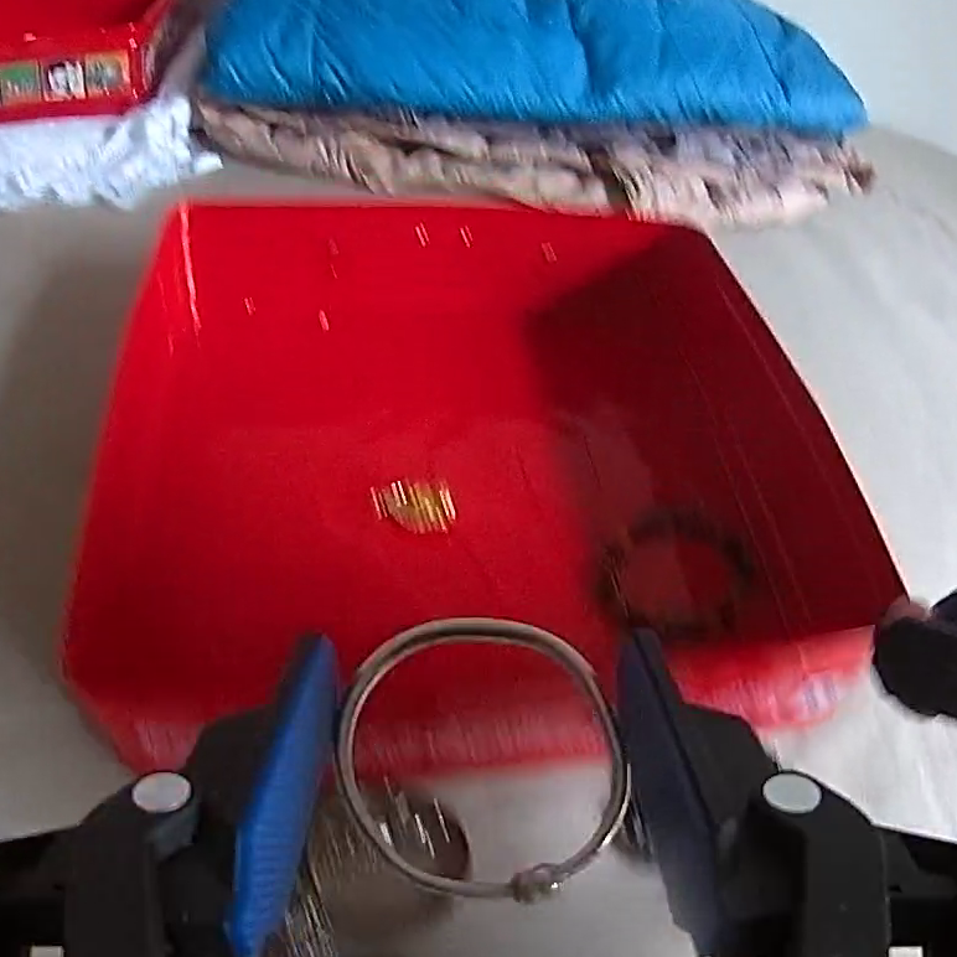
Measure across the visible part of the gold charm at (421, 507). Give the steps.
Physical size ≈ 3.0 cm
Endpoints: (376, 507), (454, 507)
Size in the image = 454 − 376 = 78 px
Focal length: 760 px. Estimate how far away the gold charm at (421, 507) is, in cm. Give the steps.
Distance from the camera = focal length × physical size / size in the image = 760 × 3.0 / 78 = 29.2 cm
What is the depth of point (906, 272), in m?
0.51
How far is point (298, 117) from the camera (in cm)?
45.8
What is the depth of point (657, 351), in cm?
37.7
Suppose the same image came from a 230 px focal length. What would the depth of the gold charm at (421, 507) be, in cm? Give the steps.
Distance from the camera = focal length × physical size / size in the image = 230 × 3.0 / 78 = 8.8 cm
